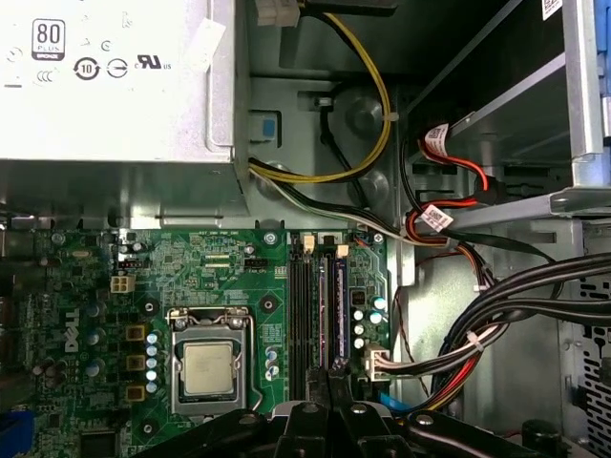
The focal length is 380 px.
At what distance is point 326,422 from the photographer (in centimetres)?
9.9

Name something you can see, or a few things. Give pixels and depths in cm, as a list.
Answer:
- silver-grey metal power supply box [115, 85]: 10.6 cm
- green printed circuit motherboard [221, 268]: 24.5 cm

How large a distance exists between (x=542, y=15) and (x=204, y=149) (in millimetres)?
132

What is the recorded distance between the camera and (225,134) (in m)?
0.109

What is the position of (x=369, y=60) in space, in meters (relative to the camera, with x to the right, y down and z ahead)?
(0.034, -0.093, 0.201)

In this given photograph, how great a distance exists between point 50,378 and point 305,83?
0.254 meters

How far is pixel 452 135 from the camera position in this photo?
20.4cm

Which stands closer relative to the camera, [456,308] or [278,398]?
[278,398]

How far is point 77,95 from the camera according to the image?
0.105 meters

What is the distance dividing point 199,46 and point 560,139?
203 mm

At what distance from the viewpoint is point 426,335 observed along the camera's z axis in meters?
0.275

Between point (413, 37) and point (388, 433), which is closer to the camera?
point (388, 433)

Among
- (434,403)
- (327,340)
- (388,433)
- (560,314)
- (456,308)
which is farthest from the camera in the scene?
(456,308)

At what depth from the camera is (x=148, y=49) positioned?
108 millimetres

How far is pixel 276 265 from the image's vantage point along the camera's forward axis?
249 millimetres

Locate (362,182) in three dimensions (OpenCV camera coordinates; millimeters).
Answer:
(40, -36, 271)

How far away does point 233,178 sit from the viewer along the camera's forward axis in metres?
0.131

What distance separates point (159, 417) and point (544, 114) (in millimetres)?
271
